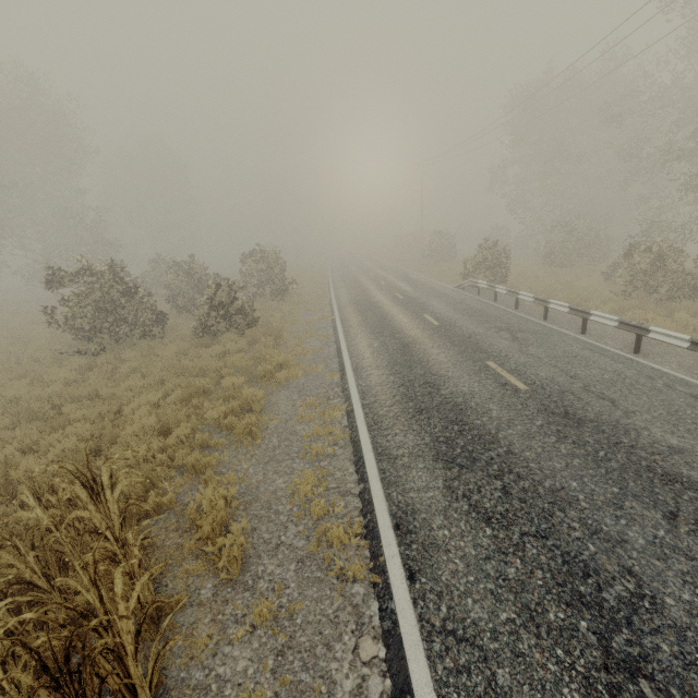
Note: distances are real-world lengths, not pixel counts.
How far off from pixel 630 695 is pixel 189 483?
5.82m

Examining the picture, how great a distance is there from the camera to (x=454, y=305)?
16.0 meters

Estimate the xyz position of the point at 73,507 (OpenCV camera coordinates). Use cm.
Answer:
(-356, 205, 452)

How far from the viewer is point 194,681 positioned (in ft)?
10.5

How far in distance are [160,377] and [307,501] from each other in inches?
293

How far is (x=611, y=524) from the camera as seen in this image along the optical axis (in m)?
4.11

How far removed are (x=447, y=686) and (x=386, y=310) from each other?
14.2 meters

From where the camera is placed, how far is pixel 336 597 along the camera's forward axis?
376cm

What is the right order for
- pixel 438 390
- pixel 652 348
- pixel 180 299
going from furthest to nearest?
pixel 180 299 > pixel 652 348 > pixel 438 390

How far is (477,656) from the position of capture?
3043 mm

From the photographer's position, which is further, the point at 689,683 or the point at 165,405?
the point at 165,405

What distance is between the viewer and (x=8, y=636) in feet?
11.3

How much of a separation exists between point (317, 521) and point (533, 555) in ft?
8.80

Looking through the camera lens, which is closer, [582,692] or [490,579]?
[582,692]

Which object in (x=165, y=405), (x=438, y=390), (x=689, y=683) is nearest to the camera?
(x=689, y=683)

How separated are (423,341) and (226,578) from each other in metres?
8.62

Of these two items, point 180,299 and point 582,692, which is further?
point 180,299

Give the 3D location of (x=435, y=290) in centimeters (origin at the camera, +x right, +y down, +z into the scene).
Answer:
(506, -340, 2036)

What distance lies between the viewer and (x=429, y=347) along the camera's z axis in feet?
35.1

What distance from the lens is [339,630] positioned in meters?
3.50

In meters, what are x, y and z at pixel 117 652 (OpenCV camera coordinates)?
(-1.79, 2.35, 2.70)
